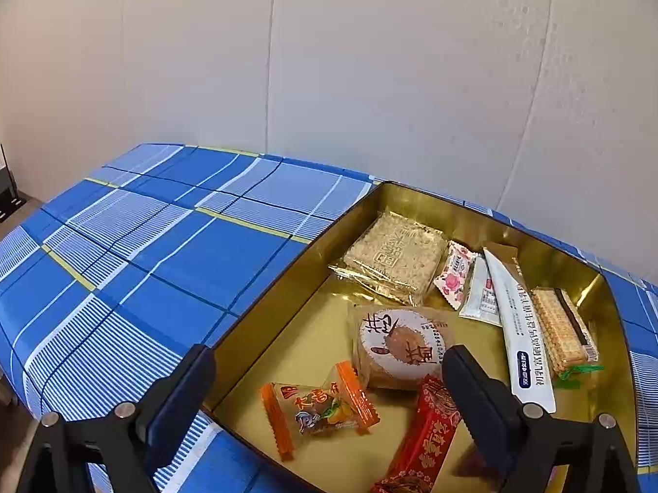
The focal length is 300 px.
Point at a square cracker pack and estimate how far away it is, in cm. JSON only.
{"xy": [393, 258], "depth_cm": 25.2}
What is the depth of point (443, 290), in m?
0.245
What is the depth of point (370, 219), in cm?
30.0
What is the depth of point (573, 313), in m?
0.207
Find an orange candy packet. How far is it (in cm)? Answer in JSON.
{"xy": [319, 413], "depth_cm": 14.8}
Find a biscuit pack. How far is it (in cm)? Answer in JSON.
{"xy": [562, 331], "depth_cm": 19.4}
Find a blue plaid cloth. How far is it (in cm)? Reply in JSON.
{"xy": [144, 262], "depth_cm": 25.3}
